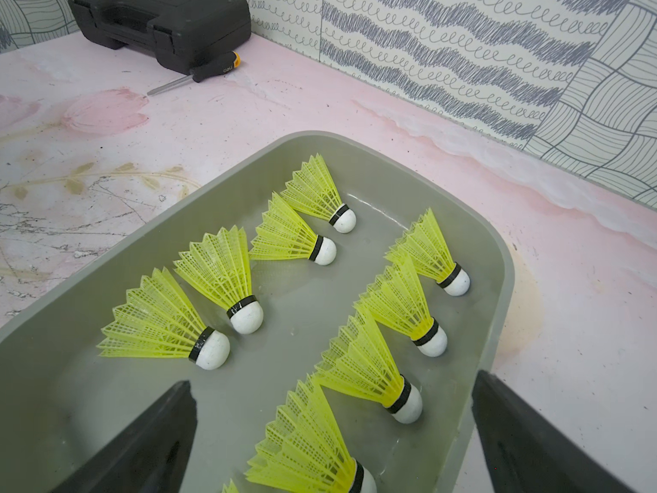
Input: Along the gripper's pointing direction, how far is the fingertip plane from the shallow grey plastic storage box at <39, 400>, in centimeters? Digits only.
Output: 6.1
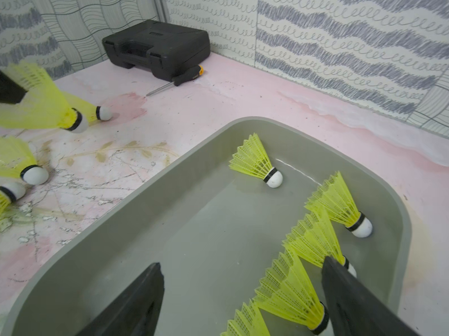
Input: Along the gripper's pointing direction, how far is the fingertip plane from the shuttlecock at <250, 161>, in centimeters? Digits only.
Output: 18.7
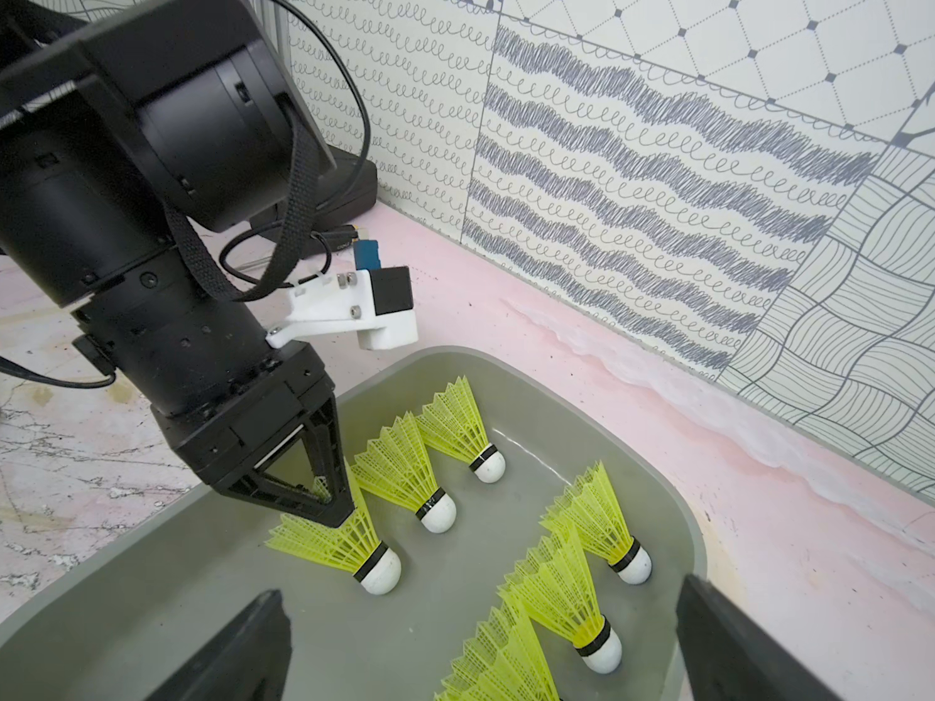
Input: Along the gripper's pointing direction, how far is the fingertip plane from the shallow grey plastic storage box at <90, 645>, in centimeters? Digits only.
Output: 6.7
